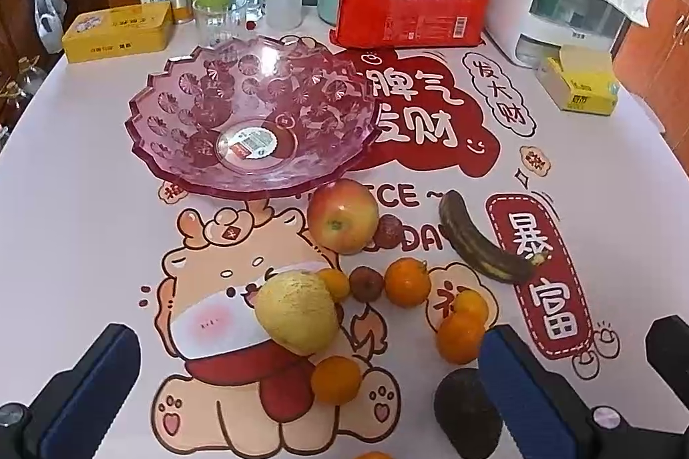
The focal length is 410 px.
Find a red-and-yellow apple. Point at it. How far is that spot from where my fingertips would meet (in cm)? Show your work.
Where the fingertips would meet: pixel (304, 319), depth ≈ 13.1 cm
Red-and-yellow apple: pixel (343, 218), depth ≈ 36.8 cm
Ahead = object depth − fingertip depth = 36.8 − 13.1 = 23.7 cm
Right of the fingertips ≈ 3.5 cm
Down from the fingertips ≈ -3.0 cm
Straight-line distance = √(ahead² + right² + down²) = √(23.7² + 3.5² + (-3.0)²) = 24.1 cm
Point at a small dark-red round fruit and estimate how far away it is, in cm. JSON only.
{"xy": [390, 229], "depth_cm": 39.4}
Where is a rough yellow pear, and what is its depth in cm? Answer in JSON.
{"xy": [296, 311], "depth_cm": 29.1}
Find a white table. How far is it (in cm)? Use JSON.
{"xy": [55, 241], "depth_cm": 38.8}
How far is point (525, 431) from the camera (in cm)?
7.7
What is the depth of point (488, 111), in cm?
56.7
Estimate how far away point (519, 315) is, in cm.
37.0
